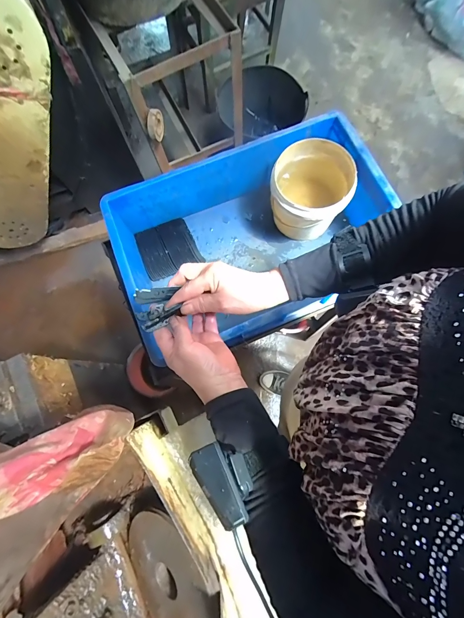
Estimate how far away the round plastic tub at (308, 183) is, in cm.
61.0
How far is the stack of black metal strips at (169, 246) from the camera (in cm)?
67.2
